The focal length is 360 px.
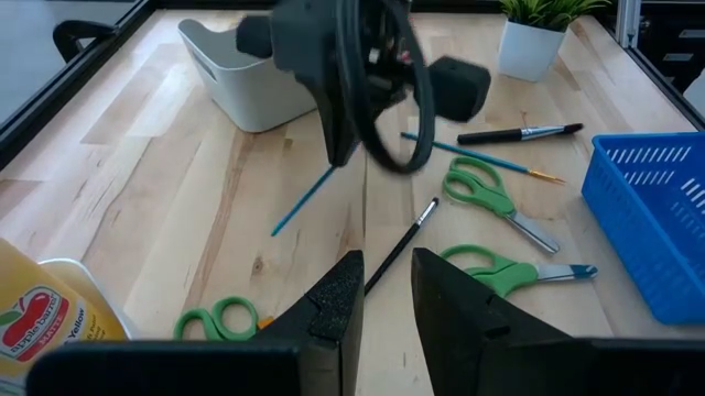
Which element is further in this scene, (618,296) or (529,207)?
(529,207)

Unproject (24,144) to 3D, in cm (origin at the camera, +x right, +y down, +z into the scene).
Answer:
(-34.7, -5.9, 37.1)

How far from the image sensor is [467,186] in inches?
13.19

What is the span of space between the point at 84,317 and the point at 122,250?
0.128 meters

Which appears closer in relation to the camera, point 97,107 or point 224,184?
point 224,184

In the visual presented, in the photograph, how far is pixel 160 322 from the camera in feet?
0.826

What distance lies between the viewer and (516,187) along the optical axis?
33.4 centimetres

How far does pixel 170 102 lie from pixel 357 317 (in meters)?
0.432

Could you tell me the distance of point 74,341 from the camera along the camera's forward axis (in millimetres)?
170

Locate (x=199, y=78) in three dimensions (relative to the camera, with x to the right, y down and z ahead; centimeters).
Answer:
(-20.0, -15.8, 45.6)

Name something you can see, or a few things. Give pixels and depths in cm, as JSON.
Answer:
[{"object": "black brush", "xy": [400, 248], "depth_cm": 28.8}]

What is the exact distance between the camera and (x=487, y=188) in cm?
32.4

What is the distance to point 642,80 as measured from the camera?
0.452m

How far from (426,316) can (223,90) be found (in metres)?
0.336

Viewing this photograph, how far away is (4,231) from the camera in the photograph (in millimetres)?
302

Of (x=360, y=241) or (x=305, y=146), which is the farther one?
(x=305, y=146)

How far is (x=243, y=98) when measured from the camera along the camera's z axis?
345mm

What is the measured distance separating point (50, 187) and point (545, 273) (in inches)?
17.55
